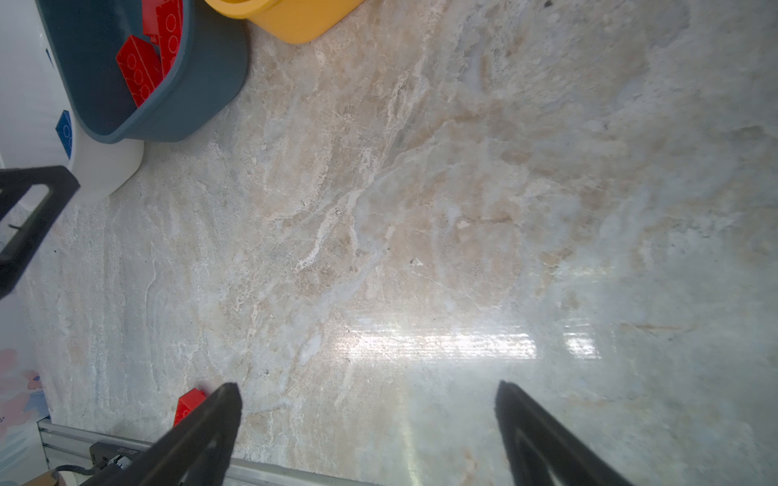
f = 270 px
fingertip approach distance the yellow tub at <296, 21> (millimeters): 164
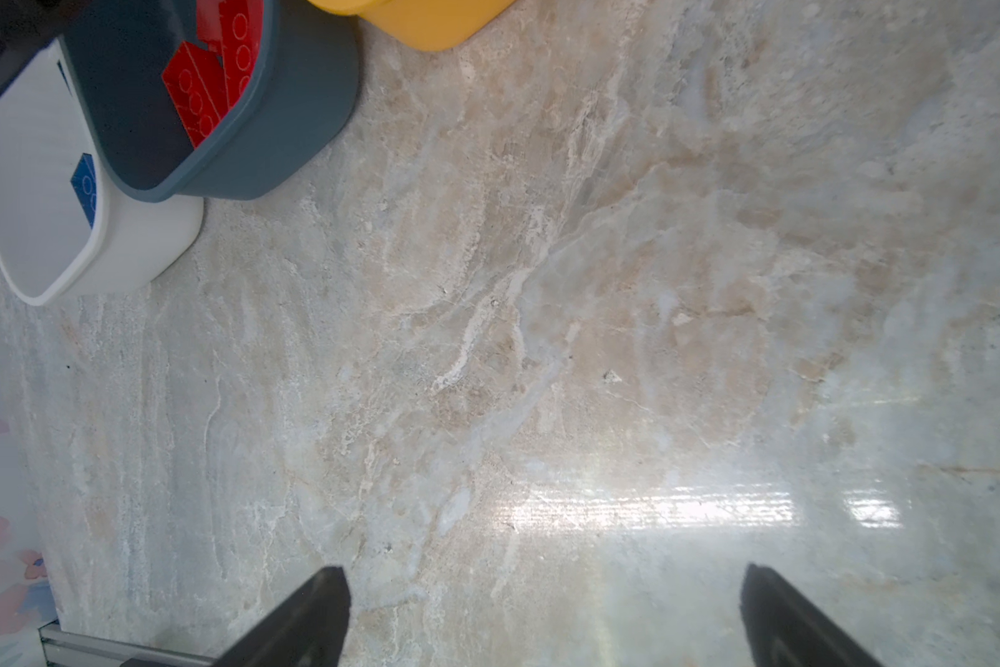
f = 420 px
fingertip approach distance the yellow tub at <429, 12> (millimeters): 167
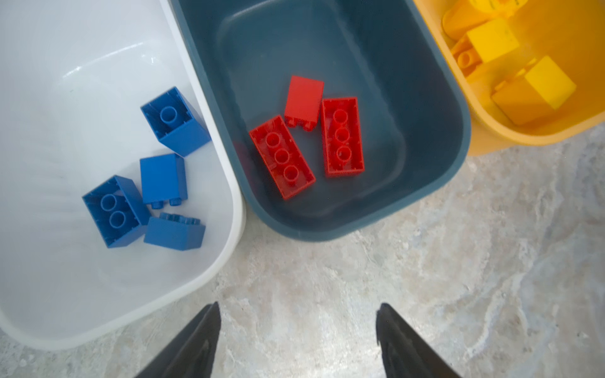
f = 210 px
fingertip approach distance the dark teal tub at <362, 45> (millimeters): 192
